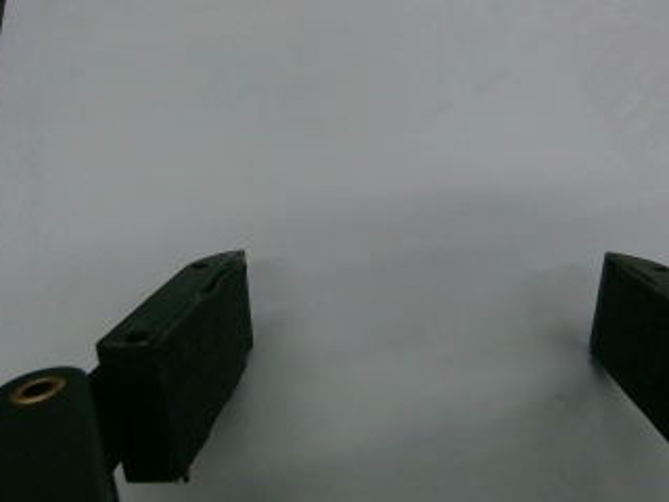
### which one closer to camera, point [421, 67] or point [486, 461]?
point [486, 461]

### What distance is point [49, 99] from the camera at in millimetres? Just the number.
152

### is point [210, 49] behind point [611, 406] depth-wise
Yep

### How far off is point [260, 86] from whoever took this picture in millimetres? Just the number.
146

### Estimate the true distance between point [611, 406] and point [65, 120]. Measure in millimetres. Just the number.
169

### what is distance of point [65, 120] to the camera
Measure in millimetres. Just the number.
147

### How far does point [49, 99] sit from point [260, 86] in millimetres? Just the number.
67

